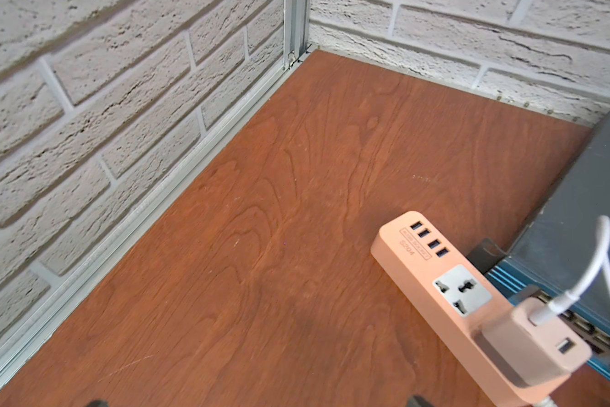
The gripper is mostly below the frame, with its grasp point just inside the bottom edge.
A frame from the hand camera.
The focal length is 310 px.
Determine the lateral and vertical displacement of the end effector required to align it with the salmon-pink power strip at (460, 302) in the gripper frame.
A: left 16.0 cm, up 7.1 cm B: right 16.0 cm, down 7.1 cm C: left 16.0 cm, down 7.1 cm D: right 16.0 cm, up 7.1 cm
B
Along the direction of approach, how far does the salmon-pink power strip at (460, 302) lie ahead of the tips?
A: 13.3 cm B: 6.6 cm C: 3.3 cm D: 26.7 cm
A
